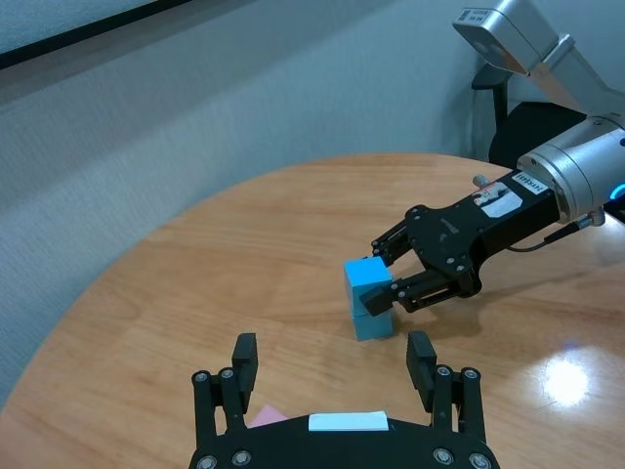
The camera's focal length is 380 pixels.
distance camera the dark chair at column 518, row 127
No need to be exact. About 113 cm.
distance camera the spot at pixel column 311, row 40
No need to be exact. About 67 cm.
distance camera the spot at pixel column 265, row 331
No need to be exact. About 35 cm.
distance camera the spot at pixel column 607, row 231
No need to be exact. About 34 cm.
distance camera the spot at pixel column 318, row 35
No need to be exact. About 68 cm.
distance camera the spot at pixel column 171, row 101
No need to be exact. About 51 cm.
distance camera the spot at pixel column 222, row 101
No need to be exact. About 56 cm.
